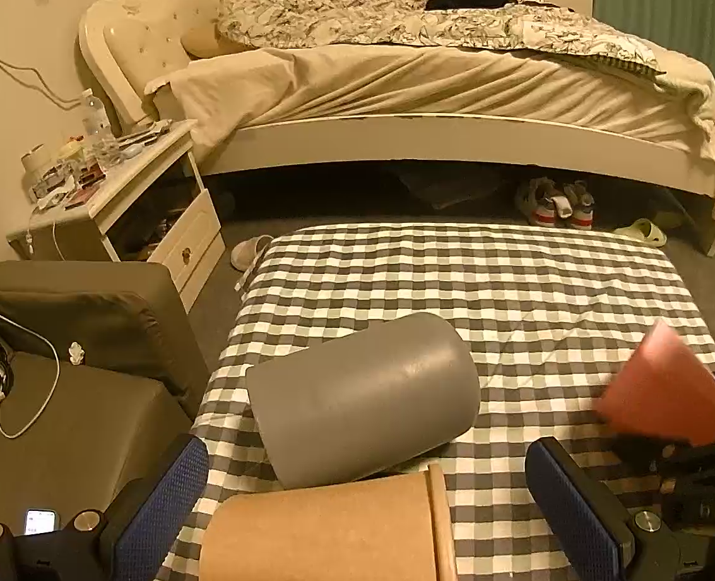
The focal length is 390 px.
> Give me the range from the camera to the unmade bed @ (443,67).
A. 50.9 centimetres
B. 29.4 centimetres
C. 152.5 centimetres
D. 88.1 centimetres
D
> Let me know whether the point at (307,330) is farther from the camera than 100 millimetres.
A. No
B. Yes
B
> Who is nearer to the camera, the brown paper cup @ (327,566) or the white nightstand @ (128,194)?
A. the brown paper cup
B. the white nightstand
A
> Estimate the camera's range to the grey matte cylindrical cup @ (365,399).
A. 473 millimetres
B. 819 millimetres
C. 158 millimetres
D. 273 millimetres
C
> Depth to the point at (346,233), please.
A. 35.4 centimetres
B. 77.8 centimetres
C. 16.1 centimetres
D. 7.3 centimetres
A
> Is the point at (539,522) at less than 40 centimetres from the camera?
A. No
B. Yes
B
